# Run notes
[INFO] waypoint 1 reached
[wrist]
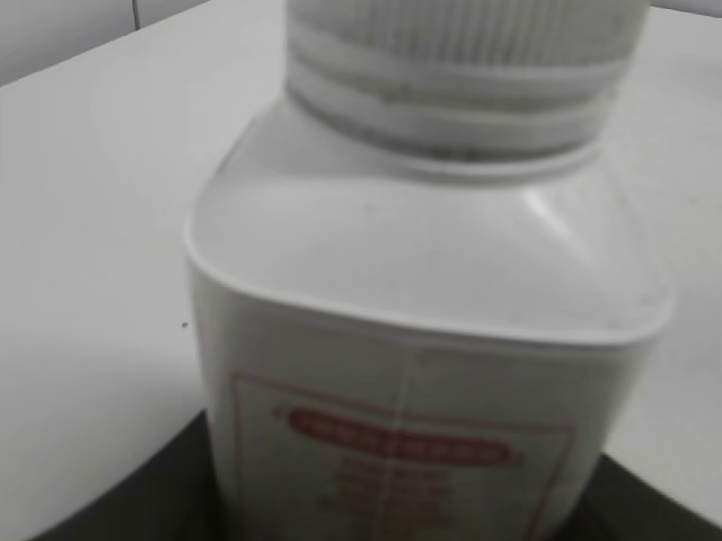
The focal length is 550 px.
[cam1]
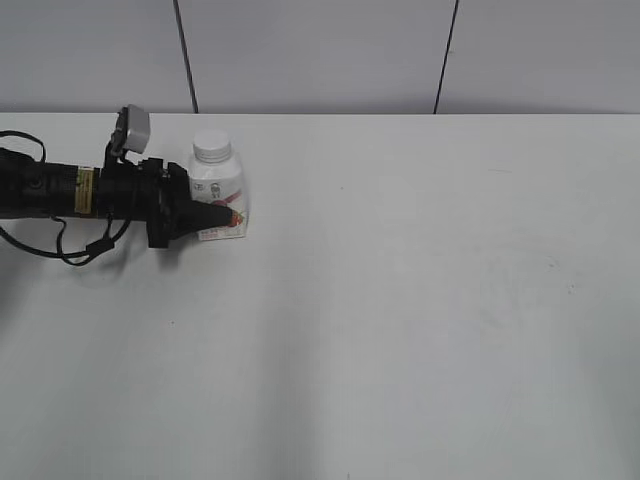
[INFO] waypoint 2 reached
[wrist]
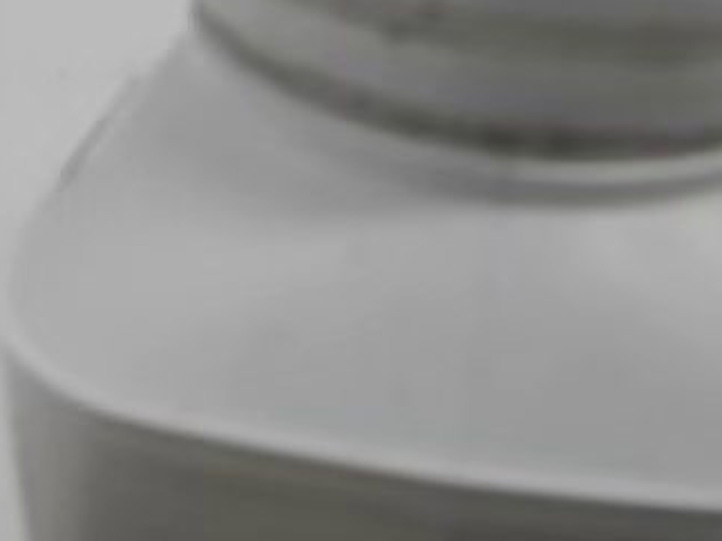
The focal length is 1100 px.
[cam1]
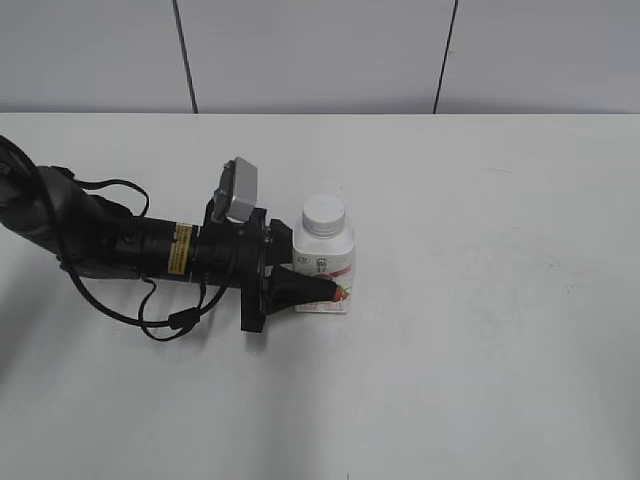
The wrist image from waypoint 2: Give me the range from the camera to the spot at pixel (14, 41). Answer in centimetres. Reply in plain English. 33.0 cm from the camera.
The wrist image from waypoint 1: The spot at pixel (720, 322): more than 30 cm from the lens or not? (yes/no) No.
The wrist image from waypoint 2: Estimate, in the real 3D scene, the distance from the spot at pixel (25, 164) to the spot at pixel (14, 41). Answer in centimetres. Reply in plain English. Straight line: 7.9 cm.
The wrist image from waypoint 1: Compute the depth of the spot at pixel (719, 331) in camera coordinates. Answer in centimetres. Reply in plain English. Somewhere near 21.3 cm.
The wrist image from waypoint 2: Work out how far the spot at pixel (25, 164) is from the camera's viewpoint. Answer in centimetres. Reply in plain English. Depth: 26.7 cm.
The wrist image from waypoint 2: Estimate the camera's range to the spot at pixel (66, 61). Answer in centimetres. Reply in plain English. The spot at pixel (66, 61) sits about 32.3 cm away.
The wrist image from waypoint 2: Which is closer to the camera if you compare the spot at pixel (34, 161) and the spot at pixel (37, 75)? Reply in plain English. the spot at pixel (34, 161)
